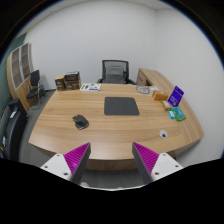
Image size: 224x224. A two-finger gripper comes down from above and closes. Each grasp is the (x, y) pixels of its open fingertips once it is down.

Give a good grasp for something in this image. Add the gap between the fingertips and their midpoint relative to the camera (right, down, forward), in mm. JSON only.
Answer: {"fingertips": [[73, 123], [85, 117]], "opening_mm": 89, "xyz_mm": [-208, 55, 533]}

